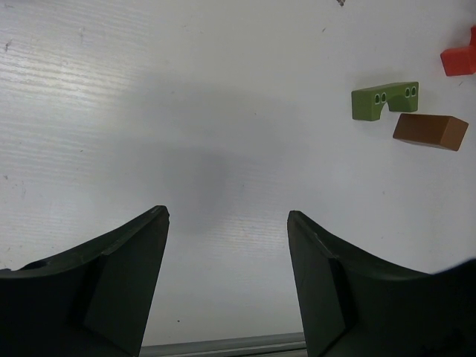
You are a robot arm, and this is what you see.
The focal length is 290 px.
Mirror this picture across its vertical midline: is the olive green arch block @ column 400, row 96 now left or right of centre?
Left
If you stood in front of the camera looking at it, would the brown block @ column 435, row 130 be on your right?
No
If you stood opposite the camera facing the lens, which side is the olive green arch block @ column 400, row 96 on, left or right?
Left
